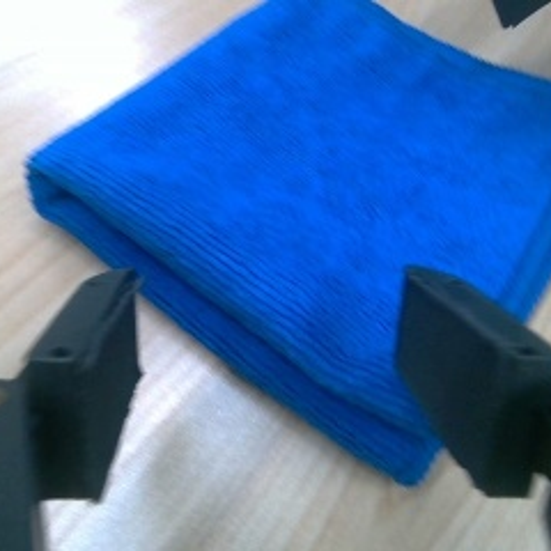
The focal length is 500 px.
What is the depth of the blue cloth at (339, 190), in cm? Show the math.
True span ≈ 13.8 cm
Edge pixels: (163, 73), (527, 316)
Span in pixels = √((527 − 163)² + (316 − 73)²) = 438 px
Distance = focal length × true span ÷ span in pixels = 500 × 13.8 ÷ 438 = 15.8 cm
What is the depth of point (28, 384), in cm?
7.0
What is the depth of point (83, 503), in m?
0.127
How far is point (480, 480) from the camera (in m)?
0.075
